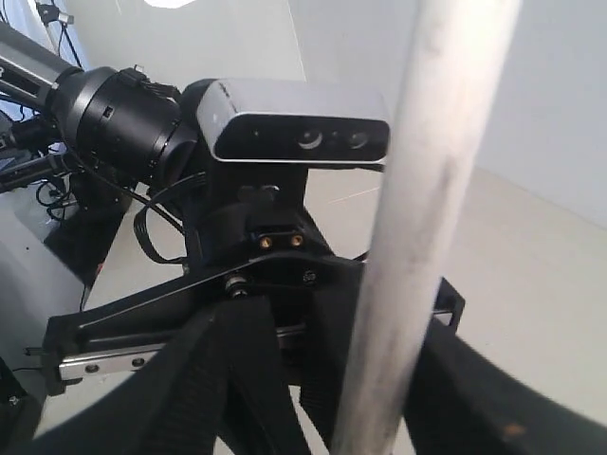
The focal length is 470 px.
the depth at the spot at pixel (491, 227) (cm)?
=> 64.4 cm
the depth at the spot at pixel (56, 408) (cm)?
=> 50.9 cm
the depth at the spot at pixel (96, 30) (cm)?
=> 103.0 cm
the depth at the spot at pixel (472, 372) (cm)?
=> 8.3 cm
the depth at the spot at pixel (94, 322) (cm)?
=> 16.4 cm
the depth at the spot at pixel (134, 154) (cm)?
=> 25.7 cm
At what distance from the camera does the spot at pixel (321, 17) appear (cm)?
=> 108.6 cm
